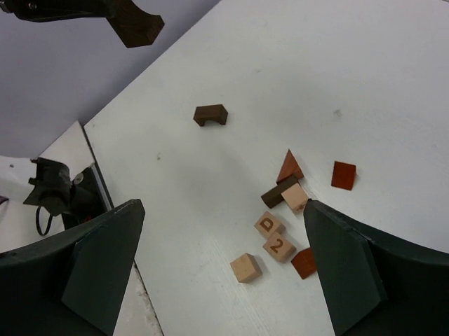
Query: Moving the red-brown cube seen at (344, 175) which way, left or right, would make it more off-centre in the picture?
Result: right
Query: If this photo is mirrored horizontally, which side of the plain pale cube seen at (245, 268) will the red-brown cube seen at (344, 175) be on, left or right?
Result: left
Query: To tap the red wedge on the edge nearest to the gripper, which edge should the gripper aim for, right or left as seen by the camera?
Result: left
